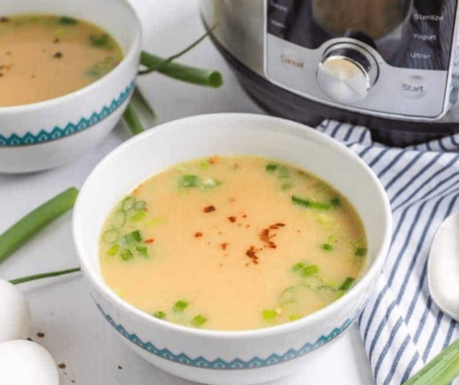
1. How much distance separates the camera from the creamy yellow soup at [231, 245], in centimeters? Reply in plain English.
The distance between the lens and the creamy yellow soup at [231, 245] is 72.8 cm.
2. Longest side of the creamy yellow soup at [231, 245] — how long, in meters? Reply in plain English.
The longest visible dimension of the creamy yellow soup at [231, 245] is 0.132 m.
